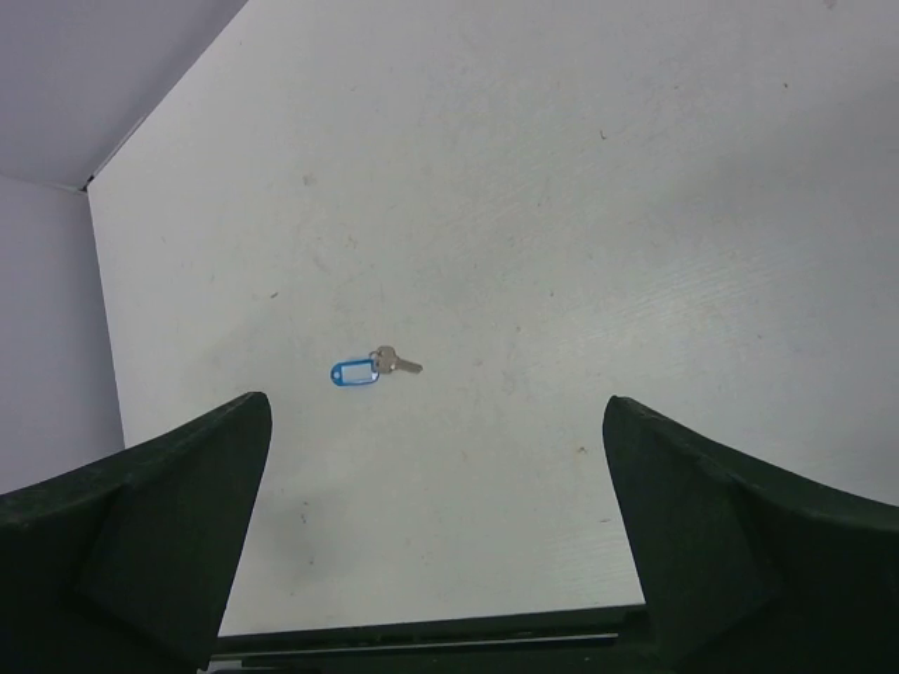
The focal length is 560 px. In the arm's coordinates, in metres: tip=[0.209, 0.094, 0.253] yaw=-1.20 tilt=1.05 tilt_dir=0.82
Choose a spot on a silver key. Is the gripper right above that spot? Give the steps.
Silver key: pixel (385, 357)
Spot straight below the gripper: (677, 374)
Error right in the picture: about -0.249 m
Error up in the picture: about 0.009 m
Picture right, in the arm's axes = (cos(yaw), sin(yaw)) = (cos(-1.20), sin(-1.20)) = (0.362, -0.932)
Picture up, in the arm's axes = (-sin(yaw), cos(yaw)) = (0.932, 0.362)
Move = error right * picture right + error up * picture up = -0.249 * (0.362, -0.932) + 0.009 * (0.932, 0.362) = (-0.082, 0.235) m
New position = tip + move = (0.209, 0.094) + (-0.082, 0.235) = (0.127, 0.329) m
Distance to move = sqrt((-0.082)^2 + 0.235^2) = 0.249 m
Lined up (within 0.02 m)? 0.249 >= 0.02, so no
